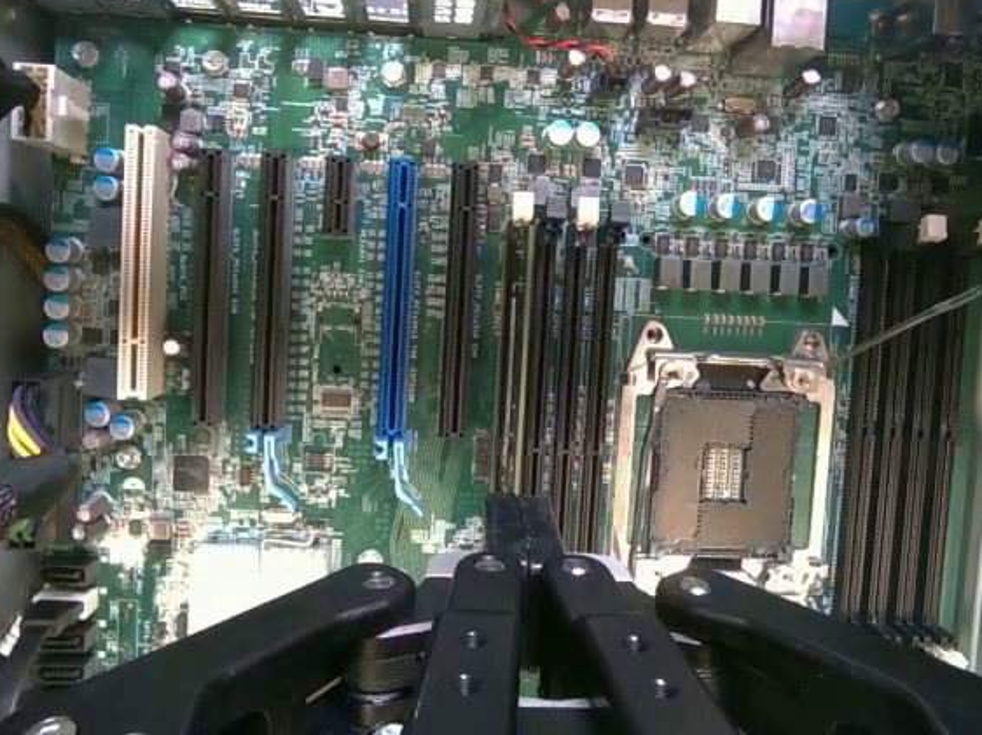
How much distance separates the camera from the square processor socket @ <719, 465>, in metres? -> 0.236 metres
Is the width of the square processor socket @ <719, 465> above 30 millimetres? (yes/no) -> yes
